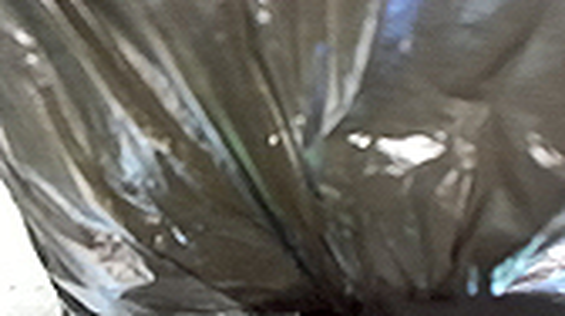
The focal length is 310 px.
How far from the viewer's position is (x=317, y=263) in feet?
0.450

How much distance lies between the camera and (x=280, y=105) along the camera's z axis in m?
0.134

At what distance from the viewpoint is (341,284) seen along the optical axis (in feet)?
0.451

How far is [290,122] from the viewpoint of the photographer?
134 mm

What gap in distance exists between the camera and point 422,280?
0.439 feet
